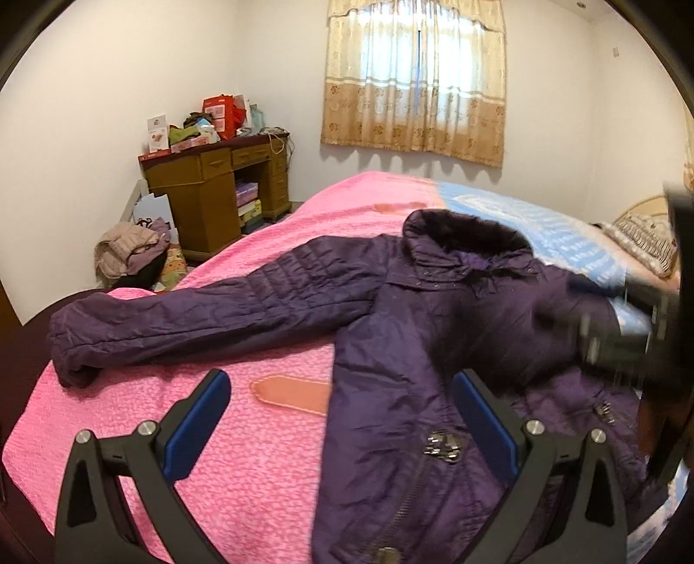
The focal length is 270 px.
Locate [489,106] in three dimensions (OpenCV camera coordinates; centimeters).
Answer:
(107.7, -135.8, 132.2)

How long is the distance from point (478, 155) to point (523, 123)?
50.1cm

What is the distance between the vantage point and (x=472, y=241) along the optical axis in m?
0.428

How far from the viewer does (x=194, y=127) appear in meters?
1.269

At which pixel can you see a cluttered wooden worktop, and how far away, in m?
[217, 191], 1.350 m

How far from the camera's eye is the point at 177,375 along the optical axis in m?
0.223

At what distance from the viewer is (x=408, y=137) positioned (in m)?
1.652

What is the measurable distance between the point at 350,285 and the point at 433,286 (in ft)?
0.372

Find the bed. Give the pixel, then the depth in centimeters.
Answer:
(260, 456), 17.6 centimeters

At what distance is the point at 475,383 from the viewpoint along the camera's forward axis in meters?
0.089

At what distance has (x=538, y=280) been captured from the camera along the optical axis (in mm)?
336

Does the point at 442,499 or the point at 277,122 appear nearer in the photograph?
the point at 442,499

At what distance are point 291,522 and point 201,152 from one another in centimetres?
151.2

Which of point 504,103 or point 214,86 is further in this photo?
point 214,86

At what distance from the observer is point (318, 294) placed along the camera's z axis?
0.293 meters

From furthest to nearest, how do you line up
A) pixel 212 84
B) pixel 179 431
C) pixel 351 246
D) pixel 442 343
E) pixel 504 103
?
pixel 212 84 > pixel 504 103 > pixel 351 246 > pixel 442 343 > pixel 179 431

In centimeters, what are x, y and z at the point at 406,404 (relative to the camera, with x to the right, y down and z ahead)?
(5.5, 8.8, 19.9)

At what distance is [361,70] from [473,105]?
858mm

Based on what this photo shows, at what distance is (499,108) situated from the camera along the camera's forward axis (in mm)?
1303

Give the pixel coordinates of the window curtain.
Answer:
(417, 83)
